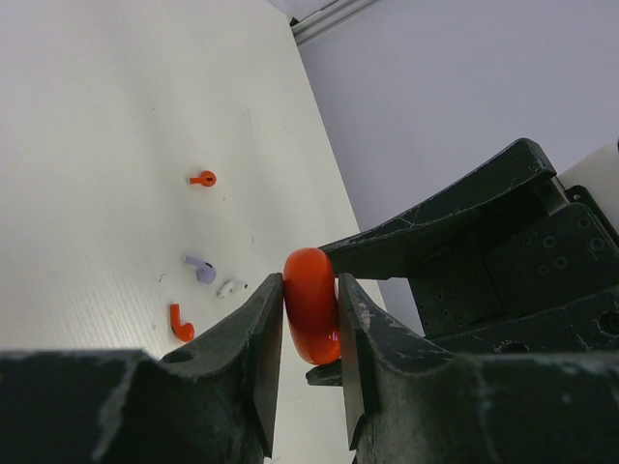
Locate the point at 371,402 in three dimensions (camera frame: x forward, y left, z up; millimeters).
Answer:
(71, -11, -33)

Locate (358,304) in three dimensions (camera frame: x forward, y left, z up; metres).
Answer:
(0.108, -0.012, -0.021)

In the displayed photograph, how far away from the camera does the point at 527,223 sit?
0.560 feet

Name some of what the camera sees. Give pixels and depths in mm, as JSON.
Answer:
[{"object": "matte table", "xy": [98, 145], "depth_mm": 278}]

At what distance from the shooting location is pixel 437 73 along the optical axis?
2.329 ft

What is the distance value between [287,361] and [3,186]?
0.992 feet

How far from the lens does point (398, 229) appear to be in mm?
177

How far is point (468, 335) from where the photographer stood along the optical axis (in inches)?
5.86

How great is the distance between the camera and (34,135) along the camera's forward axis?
0.237 meters

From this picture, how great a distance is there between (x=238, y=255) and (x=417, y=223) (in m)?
0.251

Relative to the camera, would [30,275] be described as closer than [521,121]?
Yes

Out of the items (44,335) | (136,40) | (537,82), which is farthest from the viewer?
(537,82)

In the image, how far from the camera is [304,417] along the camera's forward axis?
0.413m

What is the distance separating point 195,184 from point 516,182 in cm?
28.5

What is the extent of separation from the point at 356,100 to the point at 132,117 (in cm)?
55.0

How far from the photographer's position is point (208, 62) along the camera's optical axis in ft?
1.448

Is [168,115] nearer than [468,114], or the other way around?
[168,115]

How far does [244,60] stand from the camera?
1.708 feet
